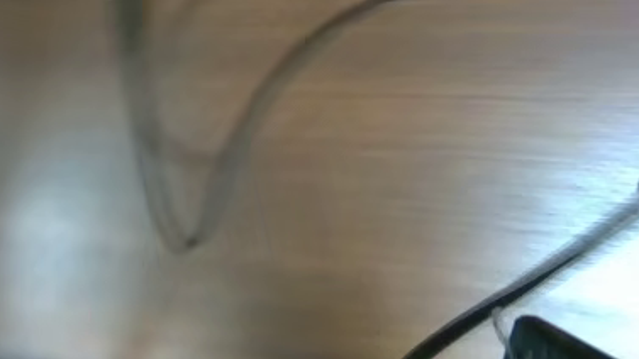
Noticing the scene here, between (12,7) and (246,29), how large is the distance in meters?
0.142

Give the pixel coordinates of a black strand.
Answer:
(505, 300)

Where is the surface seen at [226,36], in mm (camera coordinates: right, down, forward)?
(-48, -74, 276)

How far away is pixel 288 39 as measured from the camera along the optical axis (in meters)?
0.272

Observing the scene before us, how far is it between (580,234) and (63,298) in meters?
0.340

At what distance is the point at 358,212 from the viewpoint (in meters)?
0.312

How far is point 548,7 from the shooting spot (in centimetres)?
24.5

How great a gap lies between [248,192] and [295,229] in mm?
35

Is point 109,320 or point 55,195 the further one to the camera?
point 109,320

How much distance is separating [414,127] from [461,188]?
41 mm

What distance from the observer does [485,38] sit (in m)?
0.256

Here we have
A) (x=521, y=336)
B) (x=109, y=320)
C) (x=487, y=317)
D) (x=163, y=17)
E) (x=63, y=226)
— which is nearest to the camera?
(x=521, y=336)

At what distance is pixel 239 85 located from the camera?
288mm

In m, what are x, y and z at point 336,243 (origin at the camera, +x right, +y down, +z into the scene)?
(0.009, 0.036, 0.325)

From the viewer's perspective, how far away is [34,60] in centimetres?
30.3

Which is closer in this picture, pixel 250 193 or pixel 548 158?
pixel 548 158

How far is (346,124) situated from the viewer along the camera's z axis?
28.8 cm

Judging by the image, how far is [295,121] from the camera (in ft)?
0.958
